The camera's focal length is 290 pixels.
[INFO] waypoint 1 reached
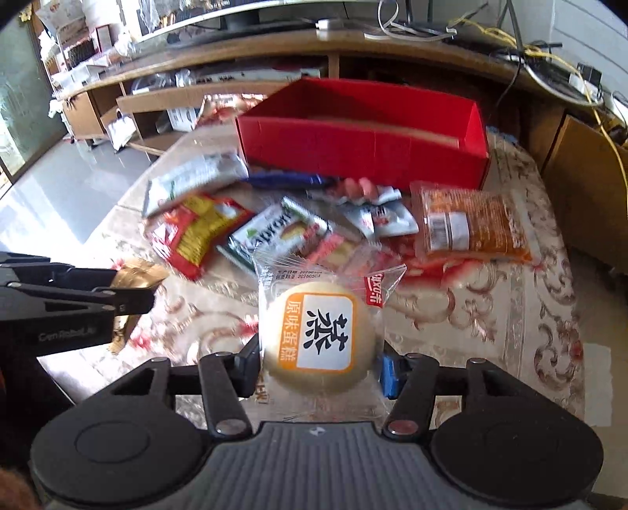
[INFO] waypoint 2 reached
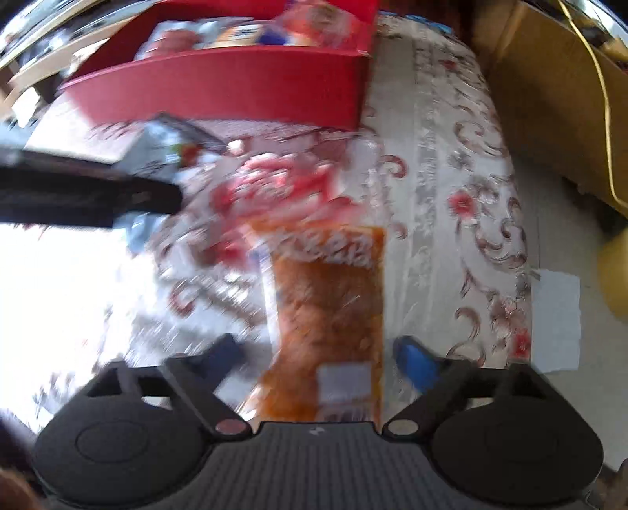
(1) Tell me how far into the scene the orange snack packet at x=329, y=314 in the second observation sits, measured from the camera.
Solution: around 12.6 centimetres
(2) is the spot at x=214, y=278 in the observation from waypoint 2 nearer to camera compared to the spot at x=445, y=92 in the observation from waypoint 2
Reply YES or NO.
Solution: YES
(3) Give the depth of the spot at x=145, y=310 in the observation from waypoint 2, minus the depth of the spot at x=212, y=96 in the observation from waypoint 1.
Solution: -33.0 centimetres
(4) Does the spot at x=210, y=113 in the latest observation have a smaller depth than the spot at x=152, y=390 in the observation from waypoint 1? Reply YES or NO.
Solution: NO
